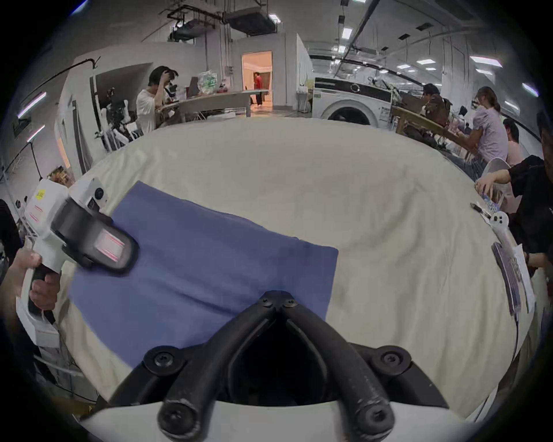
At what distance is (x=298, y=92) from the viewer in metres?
4.60

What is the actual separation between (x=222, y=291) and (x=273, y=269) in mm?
44

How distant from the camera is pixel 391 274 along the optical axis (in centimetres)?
12.8

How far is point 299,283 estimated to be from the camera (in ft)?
0.39

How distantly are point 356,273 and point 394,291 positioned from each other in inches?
1.66

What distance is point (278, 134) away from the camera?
0.44 meters

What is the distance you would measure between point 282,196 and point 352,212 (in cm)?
9.3

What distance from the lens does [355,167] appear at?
0.28m

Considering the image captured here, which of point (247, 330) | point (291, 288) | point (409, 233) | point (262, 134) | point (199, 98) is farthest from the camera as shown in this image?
point (199, 98)

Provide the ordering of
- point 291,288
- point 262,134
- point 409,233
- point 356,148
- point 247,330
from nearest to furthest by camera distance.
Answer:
point 247,330 → point 291,288 → point 409,233 → point 356,148 → point 262,134

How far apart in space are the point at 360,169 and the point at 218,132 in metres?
0.49

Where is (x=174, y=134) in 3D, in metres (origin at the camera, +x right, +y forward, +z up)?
(-0.474, 0.602, 0.406)

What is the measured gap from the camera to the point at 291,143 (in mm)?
376

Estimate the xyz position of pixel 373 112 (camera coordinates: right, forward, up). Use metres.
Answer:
(0.701, 0.881, 0.791)

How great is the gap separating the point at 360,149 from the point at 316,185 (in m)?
0.25

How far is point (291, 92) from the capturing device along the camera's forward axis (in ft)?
14.88

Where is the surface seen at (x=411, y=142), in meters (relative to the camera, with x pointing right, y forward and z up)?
(0.691, 0.585, 0.401)

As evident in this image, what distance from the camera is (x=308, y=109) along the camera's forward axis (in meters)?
4.96

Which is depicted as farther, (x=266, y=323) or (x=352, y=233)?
(x=352, y=233)

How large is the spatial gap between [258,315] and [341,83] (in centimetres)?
133.0

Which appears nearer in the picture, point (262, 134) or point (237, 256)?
point (237, 256)

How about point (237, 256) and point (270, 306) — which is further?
point (237, 256)

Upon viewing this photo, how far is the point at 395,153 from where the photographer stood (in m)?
0.38
